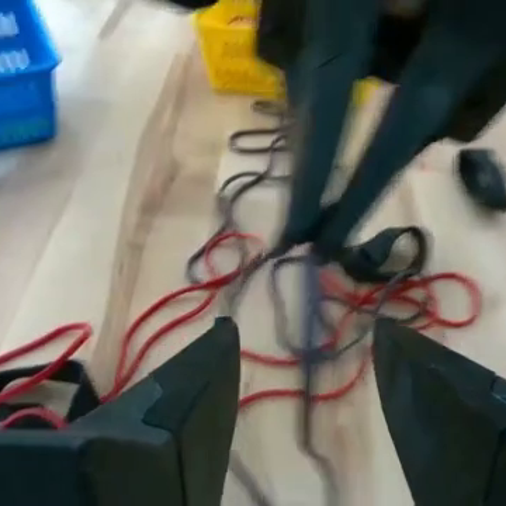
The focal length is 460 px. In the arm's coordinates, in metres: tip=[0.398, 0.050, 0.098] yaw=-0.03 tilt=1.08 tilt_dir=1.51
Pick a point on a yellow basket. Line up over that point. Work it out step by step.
Yellow basket: pixel (239, 75)
Going straight down, the gripper lands at: (308, 336)
Gap right in the picture ≈ -0.029 m
Gap up in the picture ≈ 0.284 m
Picture right, in the arm's axes = (cos(yaw), sin(yaw)) = (cos(-0.03), sin(-0.03)) = (1.000, -0.030)
Picture up, in the arm's axes = (-sin(yaw), cos(yaw)) = (0.030, 1.000)
Move = gap right × picture right + gap up × picture up = -0.029 × (1.000, -0.030) + 0.284 × (0.030, 1.000) = (-0.020, 0.285) m
Target = tip + move = (0.398, 0.050) + (-0.020, 0.285) = (0.378, 0.335) m
Distance to move = √((-0.020)² + 0.285²) = 0.286 m
Already lined up (within 0.02 m)? 0.286 ≥ 0.02, so no
